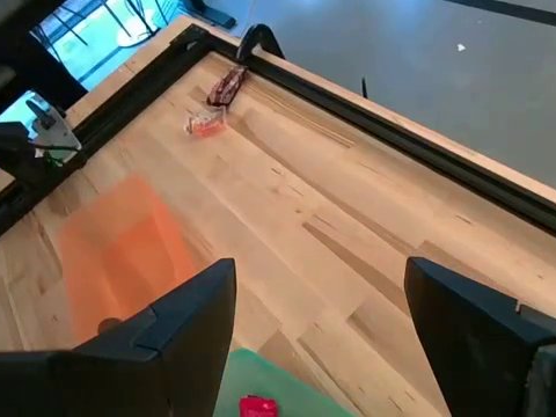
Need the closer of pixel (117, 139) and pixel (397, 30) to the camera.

pixel (117, 139)

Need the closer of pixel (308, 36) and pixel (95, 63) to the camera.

pixel (308, 36)

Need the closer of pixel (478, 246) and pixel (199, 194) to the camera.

pixel (478, 246)

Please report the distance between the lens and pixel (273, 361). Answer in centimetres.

36.4cm

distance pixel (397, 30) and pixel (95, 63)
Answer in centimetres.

207.6cm

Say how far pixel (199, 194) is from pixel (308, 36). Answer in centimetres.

184.8cm

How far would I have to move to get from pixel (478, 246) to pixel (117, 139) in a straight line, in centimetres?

57.7cm

